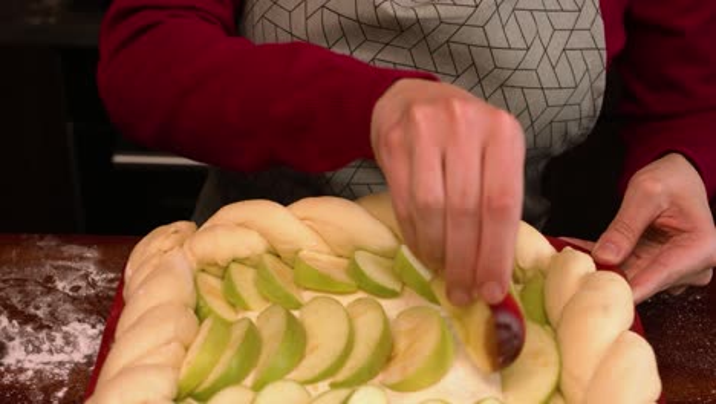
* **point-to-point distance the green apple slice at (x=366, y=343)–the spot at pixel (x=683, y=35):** 411 millimeters
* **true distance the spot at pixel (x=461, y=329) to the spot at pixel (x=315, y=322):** 85 millimeters
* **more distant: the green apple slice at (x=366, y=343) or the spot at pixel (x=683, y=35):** the spot at pixel (x=683, y=35)
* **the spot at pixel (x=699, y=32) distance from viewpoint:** 1131 millimeters
